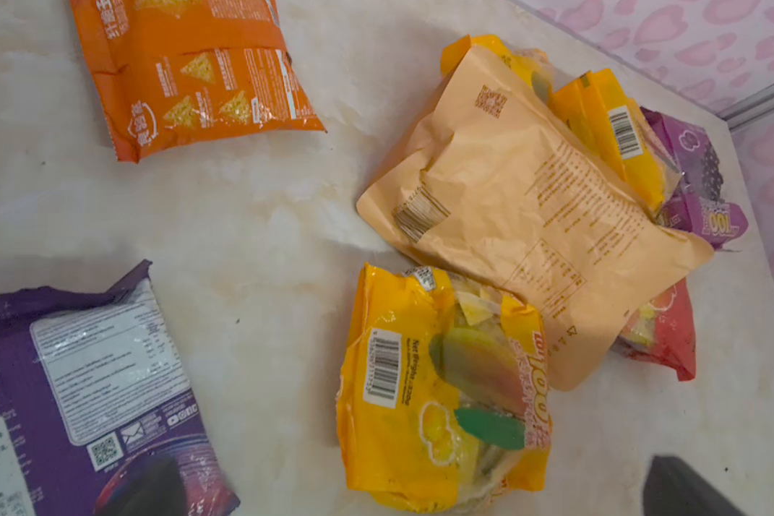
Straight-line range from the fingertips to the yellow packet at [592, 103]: 43.7 cm.
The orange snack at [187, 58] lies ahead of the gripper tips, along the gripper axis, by 25.9 cm.
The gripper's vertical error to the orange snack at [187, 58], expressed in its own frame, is 2.8 cm up.
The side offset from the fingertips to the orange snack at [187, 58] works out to 14.1 cm to the left.
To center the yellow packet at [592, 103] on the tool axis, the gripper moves 17.8 cm to the right and 3.9 cm down.
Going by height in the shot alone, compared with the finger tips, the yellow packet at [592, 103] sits higher.
